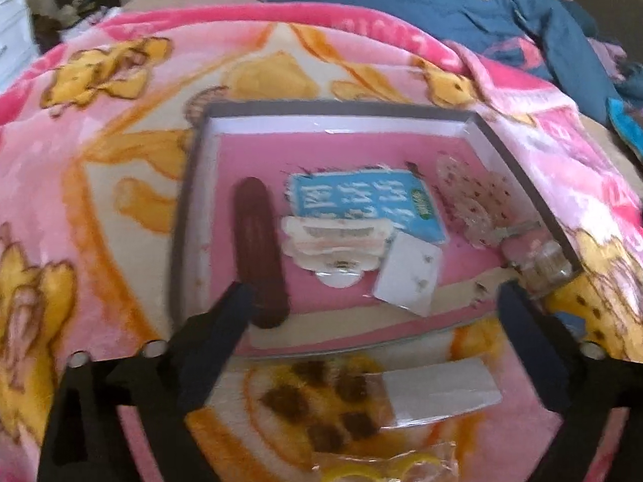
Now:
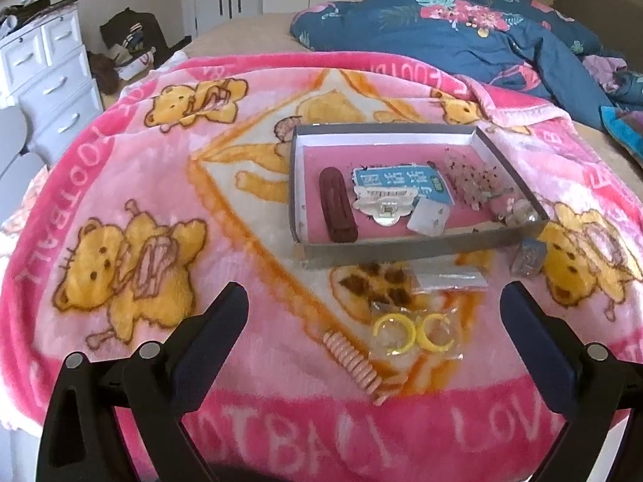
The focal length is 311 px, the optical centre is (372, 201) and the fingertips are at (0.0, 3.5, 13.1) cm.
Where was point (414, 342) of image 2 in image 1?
out of view
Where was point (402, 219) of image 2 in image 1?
[366, 276]
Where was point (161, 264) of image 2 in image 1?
[24, 340]
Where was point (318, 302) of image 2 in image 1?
[228, 436]
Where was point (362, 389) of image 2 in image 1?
out of view
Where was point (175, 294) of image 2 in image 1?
[39, 396]
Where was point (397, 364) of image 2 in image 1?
out of view
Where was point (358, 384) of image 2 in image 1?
out of view
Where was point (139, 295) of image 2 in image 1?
[10, 382]
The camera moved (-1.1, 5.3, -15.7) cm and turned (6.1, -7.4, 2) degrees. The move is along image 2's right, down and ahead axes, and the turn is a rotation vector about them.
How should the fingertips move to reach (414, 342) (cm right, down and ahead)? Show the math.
Same point in image 1: out of view, so can't triangulate
Estimated depth: about 24.8 cm
Right of the camera: about 3.6 cm
Down from the camera: about 12.2 cm
From the fingertips = (right, down, depth) - fingertips = (3.6, 12.2, 24.8) - (0.0, 3.5, 13.1) = (3.6, 8.7, 11.7) cm
Would closing now pinch that exact spot? no
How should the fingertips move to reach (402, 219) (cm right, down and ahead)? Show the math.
Same point in image 1: (366, 276)
Lens distortion: small
Without the rotation = (366, 276) rotated by (-6.1, 7.4, -2) degrees = (410, 312)
Shift in y = 312 - 219 = 93 px
Pixels from centre = 312 - 201 = 111 px
Depth = (focal length * move down - pixels from centre * move ahead) / shift = (311 * 5.3 - 111 * (-15.7)) / 93 = (1648.3 - (-1742.7)) / 93 = 3391 / 93 = 36.5 cm
Right of the camera = (x - centre x) * depth / focal length = (402 - 372) * 36.5 / 311 = 3.5 cm
Down from the camera = (y - centre y) * depth / focal length = (219 - 201) * 36.5 / 311 = 2.1 cm
From the fingertips = (right, down, depth) - fingertips = (3.5, 2.1, 36.5) - (0.0, 3.5, 13.1) = (3.5, -1.4, 23.4) cm
Would closing now pinch that exact spot? no
